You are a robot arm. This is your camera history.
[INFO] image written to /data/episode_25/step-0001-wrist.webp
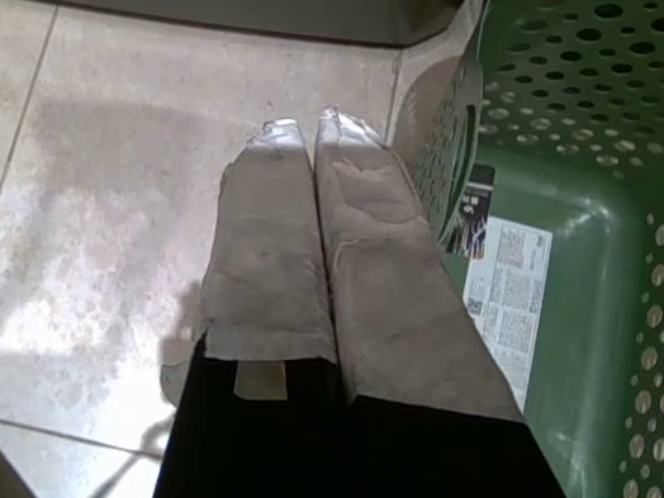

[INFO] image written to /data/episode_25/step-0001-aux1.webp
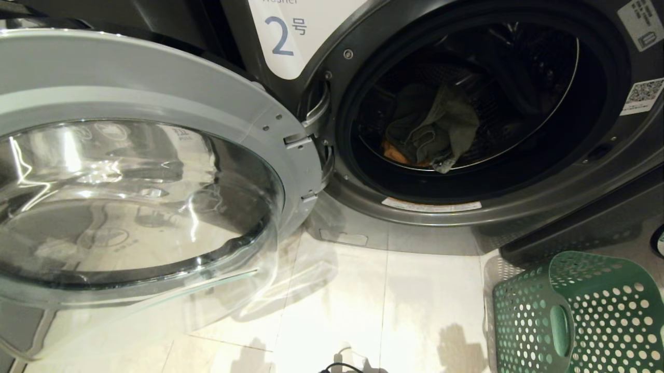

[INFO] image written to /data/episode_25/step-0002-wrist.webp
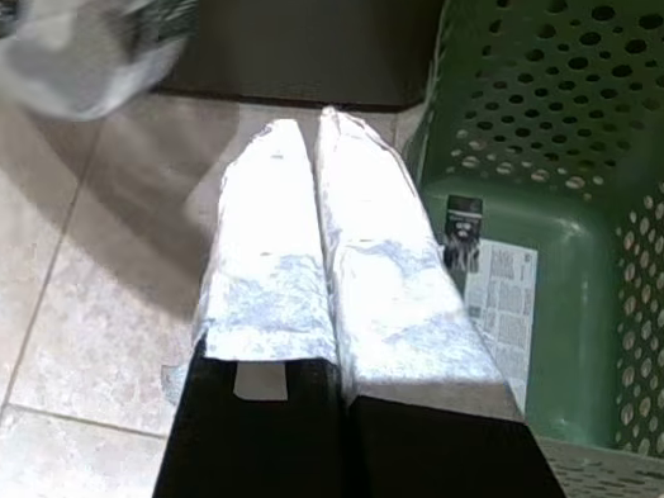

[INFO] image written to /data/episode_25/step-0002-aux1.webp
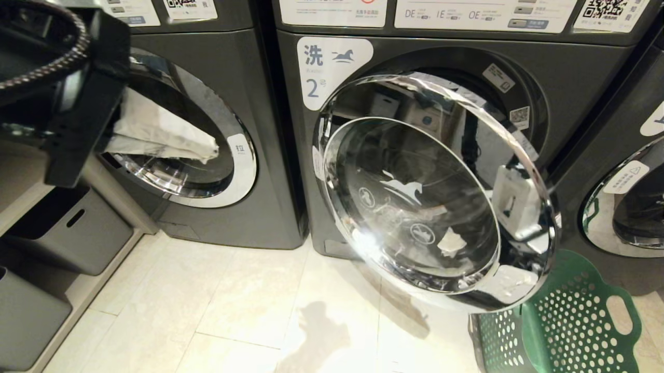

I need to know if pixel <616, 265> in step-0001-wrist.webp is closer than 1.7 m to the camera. Yes.
